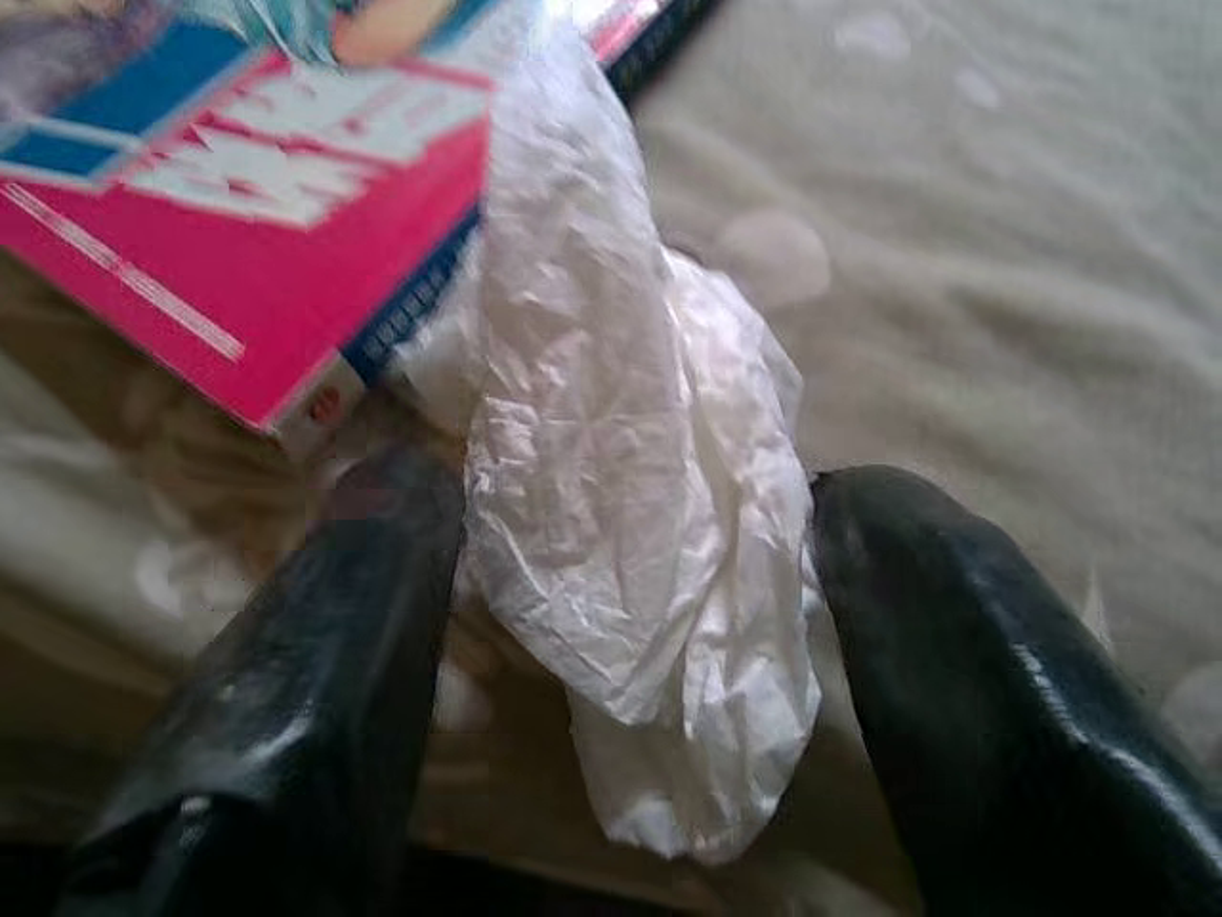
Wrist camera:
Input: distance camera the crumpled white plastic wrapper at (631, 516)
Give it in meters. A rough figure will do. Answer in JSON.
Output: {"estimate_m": 0.09}
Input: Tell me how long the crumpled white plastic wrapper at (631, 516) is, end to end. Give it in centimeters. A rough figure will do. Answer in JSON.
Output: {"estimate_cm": 10}
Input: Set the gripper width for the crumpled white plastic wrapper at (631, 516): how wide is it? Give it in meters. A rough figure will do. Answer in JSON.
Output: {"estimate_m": 0.05}
